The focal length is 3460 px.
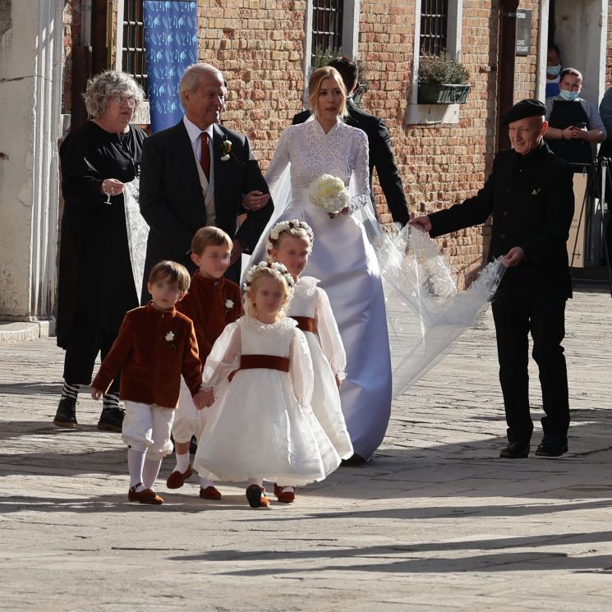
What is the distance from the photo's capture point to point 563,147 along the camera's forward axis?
1479 inches

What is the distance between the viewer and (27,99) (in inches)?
1013

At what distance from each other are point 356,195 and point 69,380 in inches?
78.2

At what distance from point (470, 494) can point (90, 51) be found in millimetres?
11600

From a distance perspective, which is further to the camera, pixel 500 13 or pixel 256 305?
pixel 500 13

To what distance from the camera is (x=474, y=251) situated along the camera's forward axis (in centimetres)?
3744

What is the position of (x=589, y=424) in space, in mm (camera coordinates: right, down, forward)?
(1639, 684, 19985)

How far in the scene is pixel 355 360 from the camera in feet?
57.3

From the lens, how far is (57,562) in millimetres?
11588

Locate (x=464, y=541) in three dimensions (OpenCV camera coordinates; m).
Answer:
(0.58, 0.86, 12.57)

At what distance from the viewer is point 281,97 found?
3126 centimetres

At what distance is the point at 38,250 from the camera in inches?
1024

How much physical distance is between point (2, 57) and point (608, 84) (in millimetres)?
17112

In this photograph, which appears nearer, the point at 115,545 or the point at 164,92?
the point at 115,545

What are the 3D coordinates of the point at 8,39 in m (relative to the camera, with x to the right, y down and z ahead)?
(-2.21, -1.98, 25.74)

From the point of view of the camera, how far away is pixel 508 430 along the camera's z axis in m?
17.9

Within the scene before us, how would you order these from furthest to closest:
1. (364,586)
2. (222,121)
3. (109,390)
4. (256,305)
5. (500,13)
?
(500,13), (222,121), (109,390), (256,305), (364,586)

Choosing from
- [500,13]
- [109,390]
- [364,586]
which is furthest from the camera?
[500,13]

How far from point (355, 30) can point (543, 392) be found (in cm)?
1519

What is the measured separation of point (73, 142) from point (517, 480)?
376cm

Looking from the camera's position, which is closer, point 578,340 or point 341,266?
point 341,266

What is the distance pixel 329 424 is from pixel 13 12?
10.4m

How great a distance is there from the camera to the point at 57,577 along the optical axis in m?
11.0
